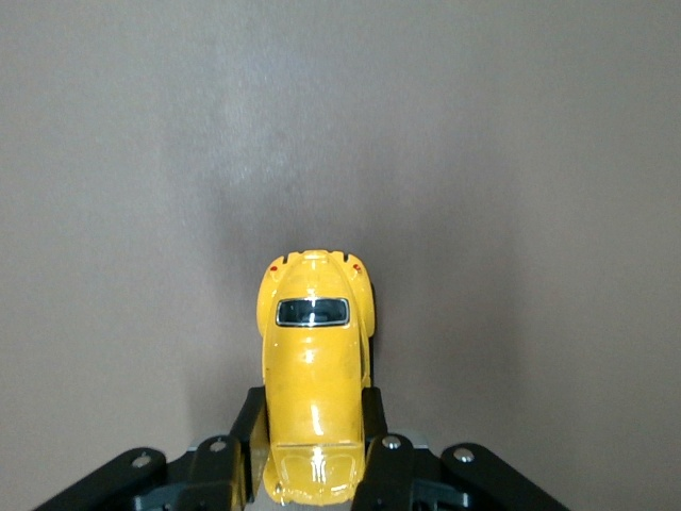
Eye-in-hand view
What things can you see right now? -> A yellow toy car, black gripper fingers, a grey surface
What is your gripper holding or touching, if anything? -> A yellow toy car
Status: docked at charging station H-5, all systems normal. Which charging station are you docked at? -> I'm docked at charging station H-5.
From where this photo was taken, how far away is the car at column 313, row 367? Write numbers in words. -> Six inches.
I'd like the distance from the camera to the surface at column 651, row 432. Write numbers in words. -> Eight inches.
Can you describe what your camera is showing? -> A shiny yellow toy car sits between two black gripper fingers, above a plain grey surface.
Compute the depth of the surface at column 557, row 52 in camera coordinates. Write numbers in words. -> Seven inches.
